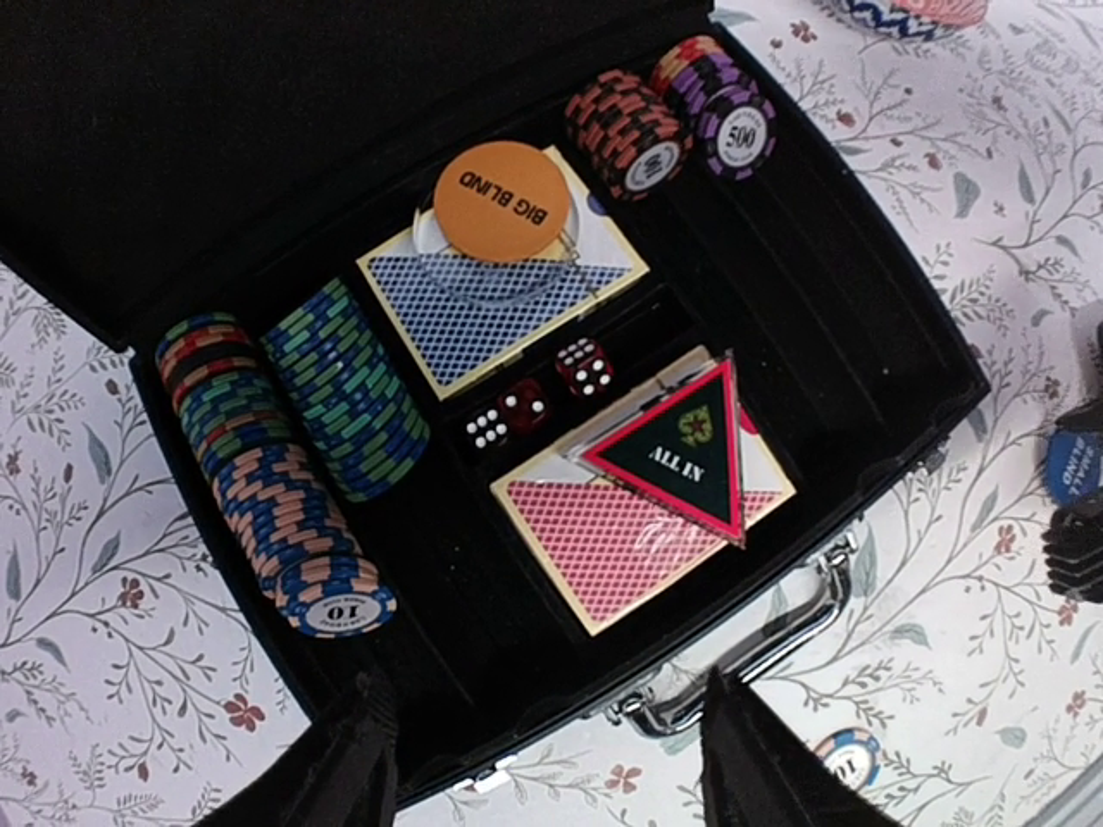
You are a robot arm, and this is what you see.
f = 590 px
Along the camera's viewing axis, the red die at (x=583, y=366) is 20 cm out.
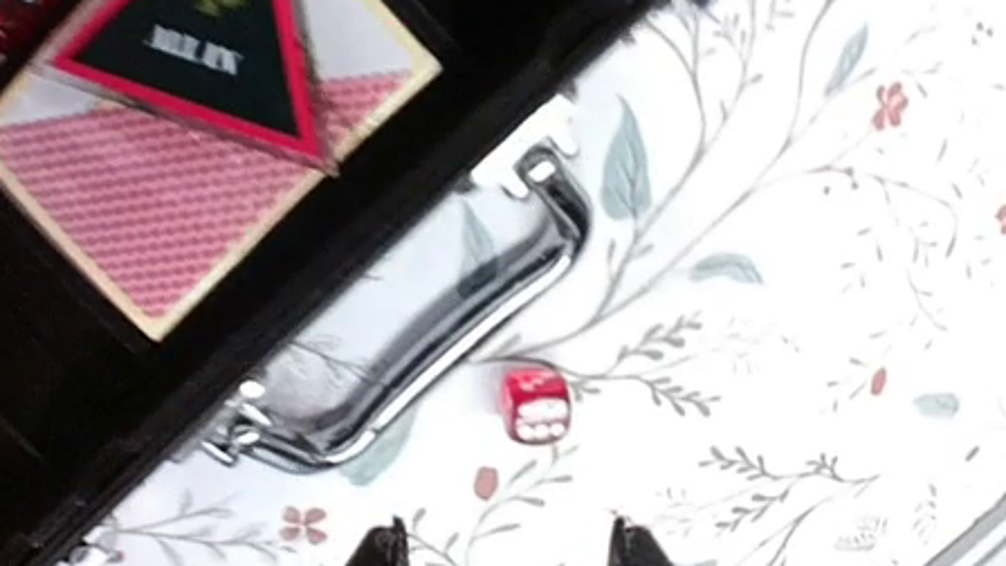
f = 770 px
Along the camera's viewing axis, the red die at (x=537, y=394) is 19 cm out.
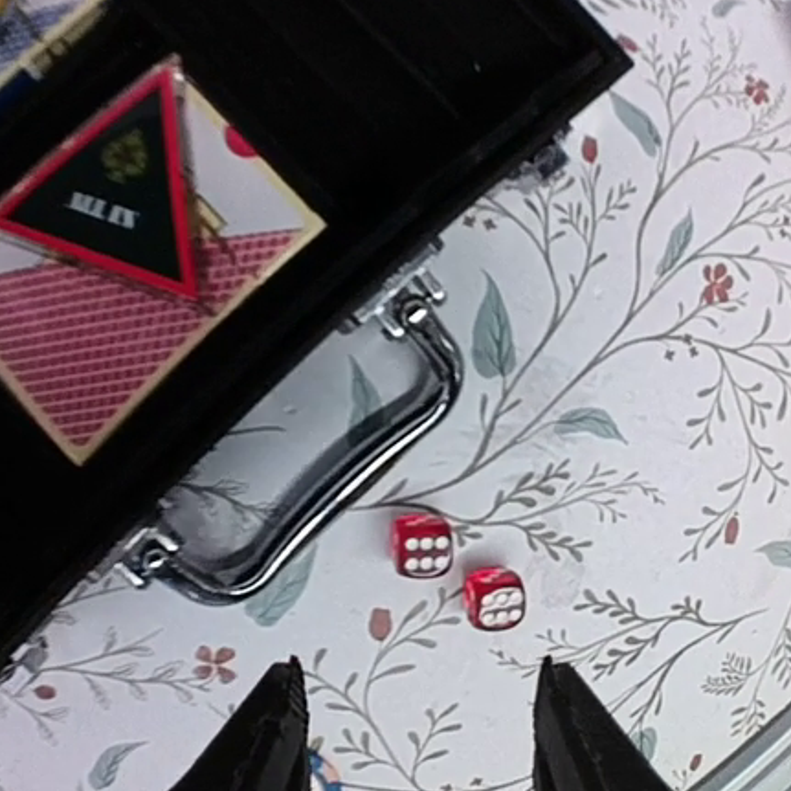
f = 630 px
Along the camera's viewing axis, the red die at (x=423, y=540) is 17 cm out.
